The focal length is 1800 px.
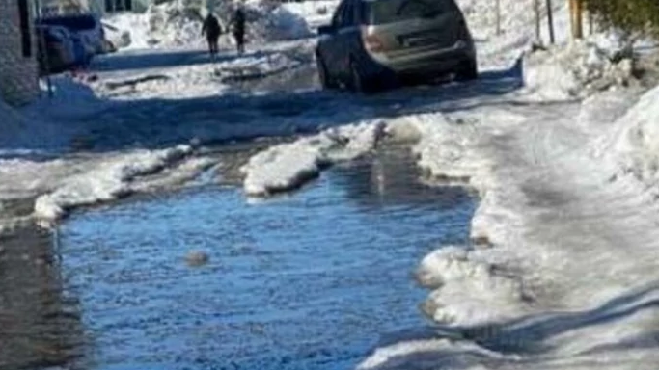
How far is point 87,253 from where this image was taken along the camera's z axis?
1343 centimetres

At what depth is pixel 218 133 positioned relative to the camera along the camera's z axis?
24.5 metres

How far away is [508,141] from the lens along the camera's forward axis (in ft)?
60.3

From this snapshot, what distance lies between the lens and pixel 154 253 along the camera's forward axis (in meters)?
13.1

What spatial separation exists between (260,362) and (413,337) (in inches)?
35.9

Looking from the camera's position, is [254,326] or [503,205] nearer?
[254,326]

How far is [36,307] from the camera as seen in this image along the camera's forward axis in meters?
11.2

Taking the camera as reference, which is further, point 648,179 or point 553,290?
point 648,179

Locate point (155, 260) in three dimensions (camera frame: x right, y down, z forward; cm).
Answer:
(-123, 54, 1280)

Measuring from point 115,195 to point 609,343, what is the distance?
9966mm

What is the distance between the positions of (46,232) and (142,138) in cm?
995

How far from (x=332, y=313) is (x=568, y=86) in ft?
47.8

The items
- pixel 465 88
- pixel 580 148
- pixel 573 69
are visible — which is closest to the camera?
pixel 580 148

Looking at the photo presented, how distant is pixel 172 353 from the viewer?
9374 millimetres

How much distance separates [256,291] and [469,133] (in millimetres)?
8969

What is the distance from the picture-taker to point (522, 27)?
5480cm

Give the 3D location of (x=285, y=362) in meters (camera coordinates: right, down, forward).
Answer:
(-0.22, 0.87, 8.84)

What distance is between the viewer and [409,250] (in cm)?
1204

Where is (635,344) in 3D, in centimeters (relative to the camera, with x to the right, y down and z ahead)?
(133, 69, 785)

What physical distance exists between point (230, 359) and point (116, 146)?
1490cm

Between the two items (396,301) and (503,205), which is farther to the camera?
(503,205)

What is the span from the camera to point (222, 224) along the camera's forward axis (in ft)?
47.3

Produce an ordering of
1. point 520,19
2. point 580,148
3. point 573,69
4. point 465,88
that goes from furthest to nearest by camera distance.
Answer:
point 520,19 > point 465,88 > point 573,69 > point 580,148
